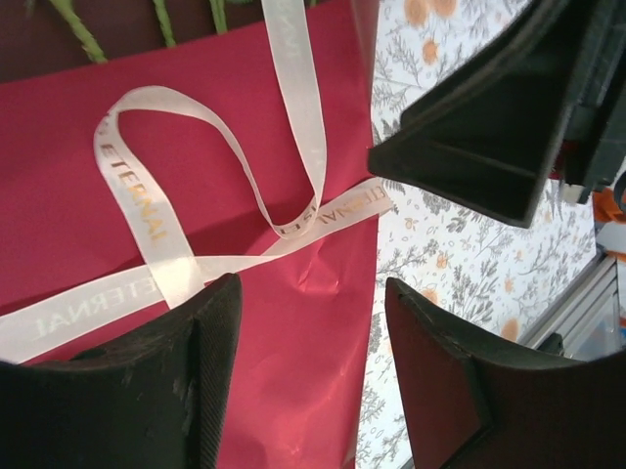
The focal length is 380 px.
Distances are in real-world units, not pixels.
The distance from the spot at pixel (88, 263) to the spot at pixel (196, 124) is ninety-one millimetres.
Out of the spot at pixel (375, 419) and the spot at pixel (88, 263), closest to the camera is the spot at pixel (88, 263).
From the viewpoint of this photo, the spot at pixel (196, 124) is two hundred nine millimetres away.
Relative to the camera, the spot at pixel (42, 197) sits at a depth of one hundred seventy-two millimetres.
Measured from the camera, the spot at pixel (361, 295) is two hundred ninety-five millimetres away.
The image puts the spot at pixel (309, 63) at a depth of two hundred thirty millimetres.
